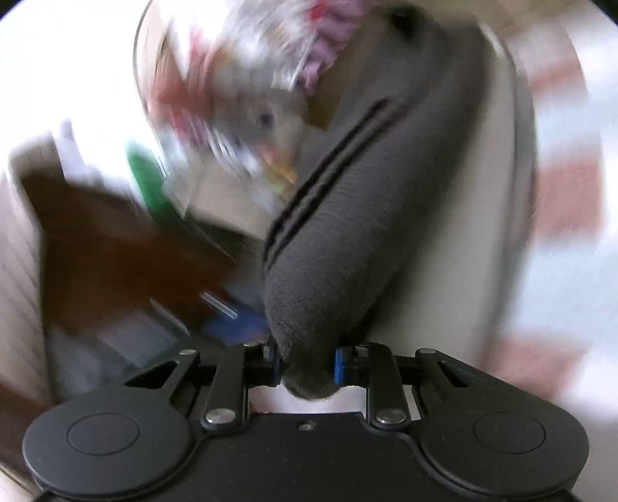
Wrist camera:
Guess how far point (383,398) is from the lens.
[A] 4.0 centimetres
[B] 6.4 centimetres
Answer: [B]
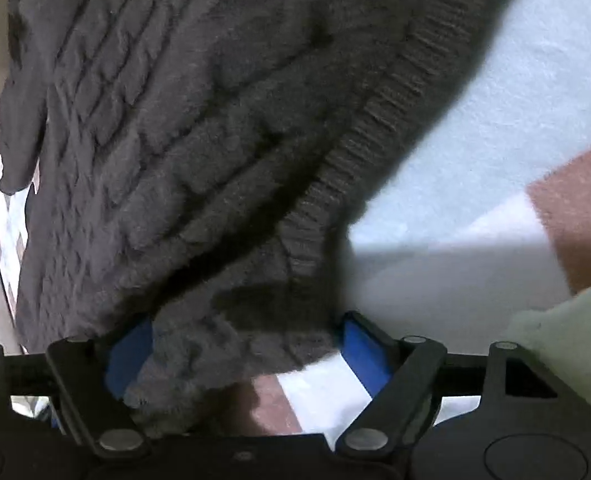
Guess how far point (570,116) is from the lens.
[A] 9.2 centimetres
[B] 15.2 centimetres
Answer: [A]
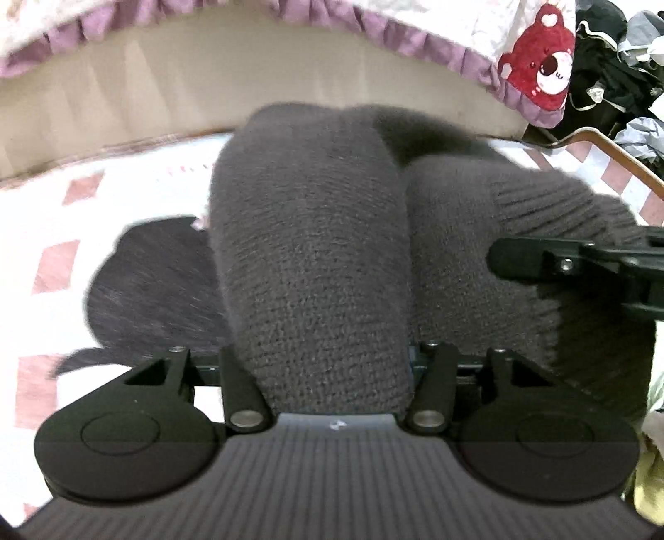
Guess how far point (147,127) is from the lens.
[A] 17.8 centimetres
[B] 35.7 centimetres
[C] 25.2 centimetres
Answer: [B]
